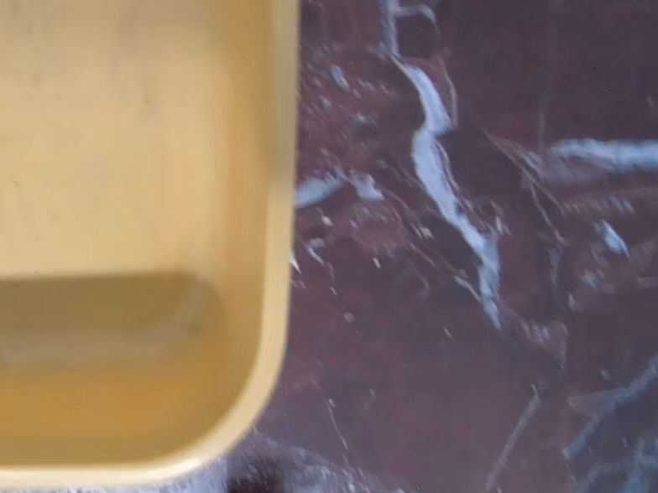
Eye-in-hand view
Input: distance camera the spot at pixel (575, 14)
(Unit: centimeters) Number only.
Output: 28.4
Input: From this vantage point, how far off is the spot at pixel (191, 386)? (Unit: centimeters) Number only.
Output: 21.5
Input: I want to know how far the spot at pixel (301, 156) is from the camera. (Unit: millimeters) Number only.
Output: 256
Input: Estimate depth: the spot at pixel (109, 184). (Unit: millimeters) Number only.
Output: 229
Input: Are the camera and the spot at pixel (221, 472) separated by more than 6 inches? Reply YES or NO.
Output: YES
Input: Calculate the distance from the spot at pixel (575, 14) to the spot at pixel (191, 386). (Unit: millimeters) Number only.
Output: 218
